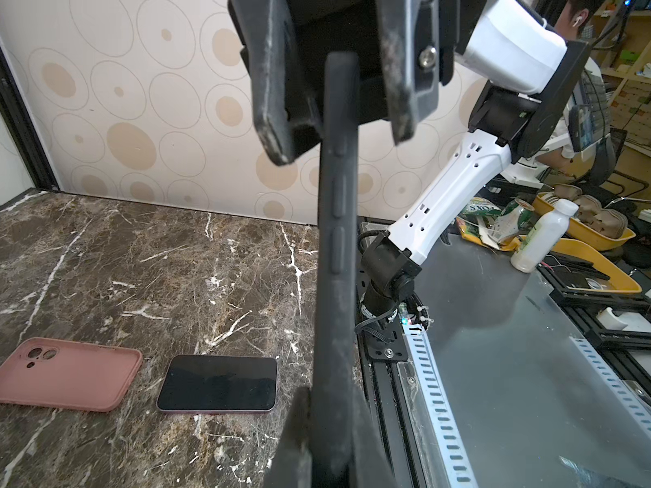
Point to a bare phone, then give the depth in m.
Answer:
(219, 382), 0.373 m

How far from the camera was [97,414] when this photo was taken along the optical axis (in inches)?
12.94

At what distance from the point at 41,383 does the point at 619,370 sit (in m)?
0.94

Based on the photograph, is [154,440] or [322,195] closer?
[322,195]

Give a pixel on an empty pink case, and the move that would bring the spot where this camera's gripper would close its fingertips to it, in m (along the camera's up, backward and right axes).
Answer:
[62, 374], offset (-0.106, -0.257, -0.337)

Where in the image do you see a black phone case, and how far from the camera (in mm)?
(337, 253), 71 mm

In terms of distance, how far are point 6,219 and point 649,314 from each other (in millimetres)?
1434

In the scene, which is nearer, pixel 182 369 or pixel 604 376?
pixel 182 369

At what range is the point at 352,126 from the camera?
0.07 meters

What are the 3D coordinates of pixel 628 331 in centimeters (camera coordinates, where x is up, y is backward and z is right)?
(-17.4, -57.6, 64.3)

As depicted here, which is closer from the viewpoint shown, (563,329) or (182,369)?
(182,369)

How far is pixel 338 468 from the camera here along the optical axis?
0.207 ft

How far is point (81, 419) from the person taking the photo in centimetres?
32.1

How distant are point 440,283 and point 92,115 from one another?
2.767ft

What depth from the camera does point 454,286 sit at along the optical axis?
61.8cm

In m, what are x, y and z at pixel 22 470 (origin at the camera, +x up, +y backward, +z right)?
(-0.217, -0.281, -0.311)

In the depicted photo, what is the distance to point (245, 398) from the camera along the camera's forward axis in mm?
365

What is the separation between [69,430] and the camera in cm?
31.2

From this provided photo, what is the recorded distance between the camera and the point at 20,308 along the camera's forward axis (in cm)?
40.7

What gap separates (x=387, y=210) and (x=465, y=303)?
0.998 ft
